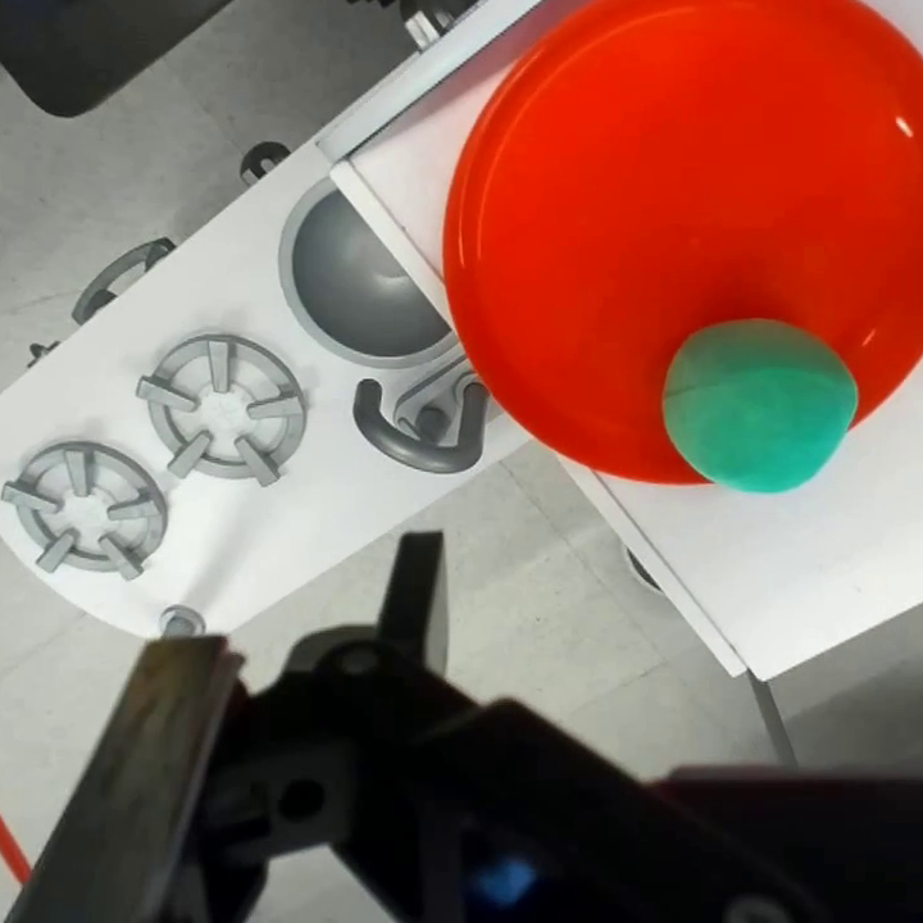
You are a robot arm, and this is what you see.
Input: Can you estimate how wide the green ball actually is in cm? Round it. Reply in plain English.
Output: Probably around 7 cm.
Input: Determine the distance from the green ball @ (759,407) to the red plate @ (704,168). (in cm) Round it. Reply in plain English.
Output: The distance is about 9 cm.
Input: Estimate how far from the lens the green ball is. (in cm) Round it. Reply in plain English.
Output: I'd say 32 cm.
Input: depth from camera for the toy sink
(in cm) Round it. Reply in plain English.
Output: The depth is 78 cm.
